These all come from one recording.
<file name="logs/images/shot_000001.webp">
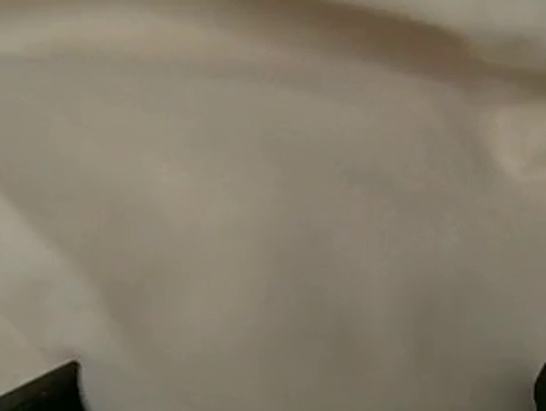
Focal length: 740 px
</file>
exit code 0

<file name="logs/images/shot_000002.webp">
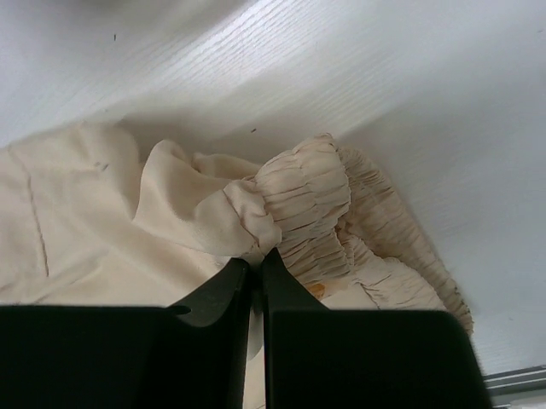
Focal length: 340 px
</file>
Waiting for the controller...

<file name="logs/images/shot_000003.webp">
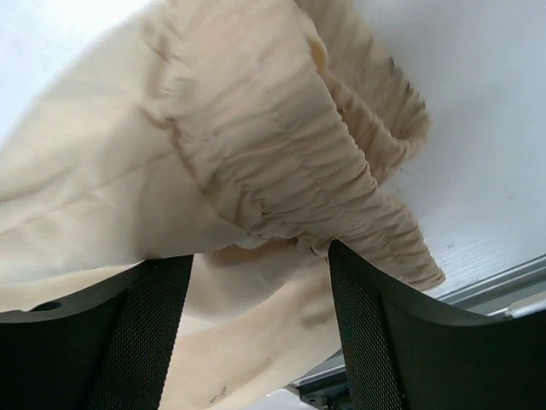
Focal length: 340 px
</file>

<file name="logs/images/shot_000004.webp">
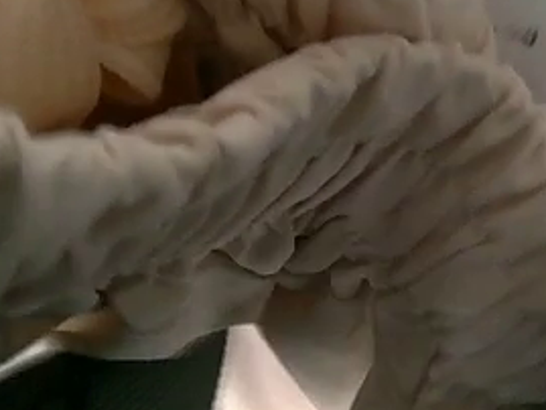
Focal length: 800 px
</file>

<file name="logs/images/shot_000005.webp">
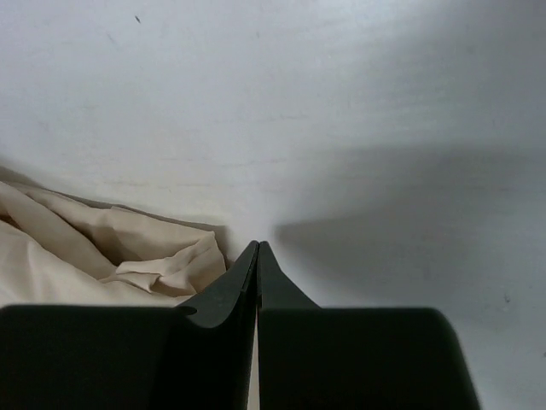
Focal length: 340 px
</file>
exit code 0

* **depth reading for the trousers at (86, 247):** 21.0 cm
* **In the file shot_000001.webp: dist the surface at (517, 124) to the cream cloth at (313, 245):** 5.2 cm
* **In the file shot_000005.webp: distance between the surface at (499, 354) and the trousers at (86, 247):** 22.7 cm
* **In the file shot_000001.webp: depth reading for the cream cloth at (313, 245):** 14.6 cm
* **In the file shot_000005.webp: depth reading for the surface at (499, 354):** 13.5 cm
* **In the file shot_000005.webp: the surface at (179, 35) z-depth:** 12.6 cm
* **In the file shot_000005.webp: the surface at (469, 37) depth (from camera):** 8.7 cm
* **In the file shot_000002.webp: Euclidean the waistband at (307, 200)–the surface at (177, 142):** 14.8 cm
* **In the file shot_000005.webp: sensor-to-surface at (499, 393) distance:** 14.5 cm
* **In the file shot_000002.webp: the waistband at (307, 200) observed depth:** 14.9 cm
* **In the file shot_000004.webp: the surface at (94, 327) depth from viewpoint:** 9.4 cm
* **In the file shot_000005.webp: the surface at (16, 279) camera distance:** 20.0 cm
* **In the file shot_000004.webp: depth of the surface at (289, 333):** 11.6 cm
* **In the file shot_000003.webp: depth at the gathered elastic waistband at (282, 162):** 9.3 cm
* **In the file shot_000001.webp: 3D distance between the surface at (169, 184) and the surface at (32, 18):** 4.4 cm
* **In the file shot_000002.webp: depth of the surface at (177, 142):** 25.7 cm
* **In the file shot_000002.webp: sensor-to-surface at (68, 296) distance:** 29.8 cm
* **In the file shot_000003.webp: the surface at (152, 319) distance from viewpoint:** 10.4 cm
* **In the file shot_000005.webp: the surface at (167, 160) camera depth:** 16.5 cm
